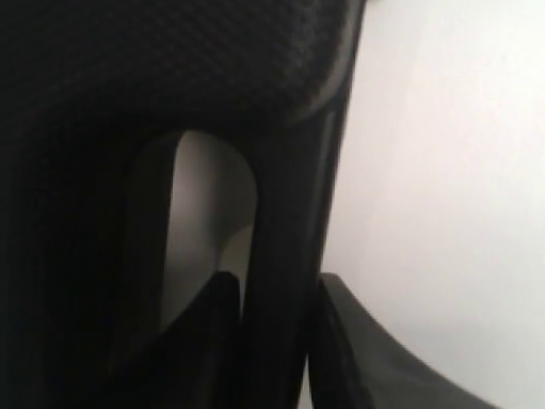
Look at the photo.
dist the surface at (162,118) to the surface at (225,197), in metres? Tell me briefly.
Measured in 3D, the distance from the surface at (162,118) to the surface at (225,197) is 0.055 metres.
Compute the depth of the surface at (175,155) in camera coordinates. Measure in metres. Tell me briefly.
Along the camera's viewing axis, the surface at (175,155) is 0.128 metres out.
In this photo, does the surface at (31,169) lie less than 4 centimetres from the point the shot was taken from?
No.
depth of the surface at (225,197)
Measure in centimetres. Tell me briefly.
From where the picture was taken, the surface at (225,197) is about 13.2 centimetres away.
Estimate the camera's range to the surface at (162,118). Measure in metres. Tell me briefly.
The surface at (162,118) has a depth from the camera of 0.079 metres.
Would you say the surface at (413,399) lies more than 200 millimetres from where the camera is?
No.
